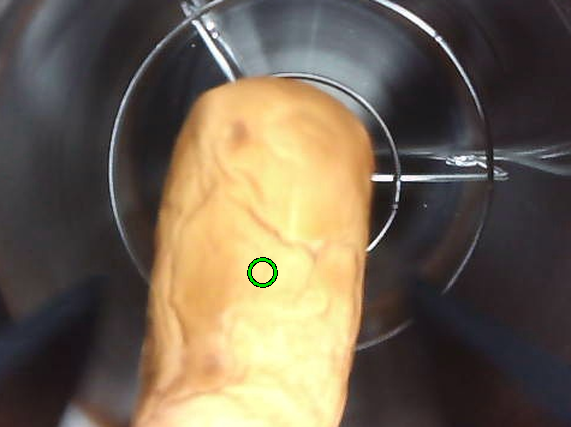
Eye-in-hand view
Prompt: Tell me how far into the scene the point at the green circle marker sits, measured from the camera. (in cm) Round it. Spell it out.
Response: Eleven centimetres.

